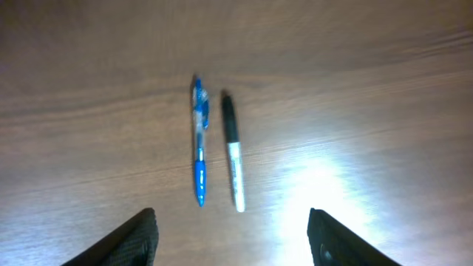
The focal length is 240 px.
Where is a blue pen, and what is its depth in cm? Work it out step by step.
Position in the image: (199, 93)
Endpoints: (201, 83), (201, 206)
Size in pixels = 206 - 83 = 123 px
Actual size ≈ 14.1 cm
Distance from the camera = focal length * actual size / size in pixels = 240 * 14.1 / 123 = 27.5 cm
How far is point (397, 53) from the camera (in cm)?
26.8
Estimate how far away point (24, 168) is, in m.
0.259
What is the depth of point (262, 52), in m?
0.255
